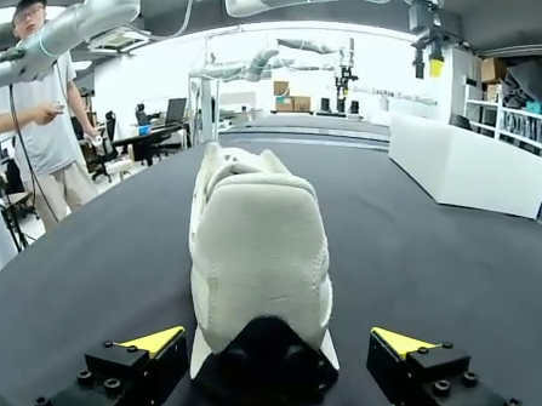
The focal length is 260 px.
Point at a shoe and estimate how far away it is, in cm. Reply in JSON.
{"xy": [256, 238], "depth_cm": 8.6}
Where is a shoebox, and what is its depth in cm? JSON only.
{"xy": [469, 169], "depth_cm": 34.3}
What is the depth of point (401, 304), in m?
0.192
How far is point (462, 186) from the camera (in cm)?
36.2
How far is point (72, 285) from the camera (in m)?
0.202
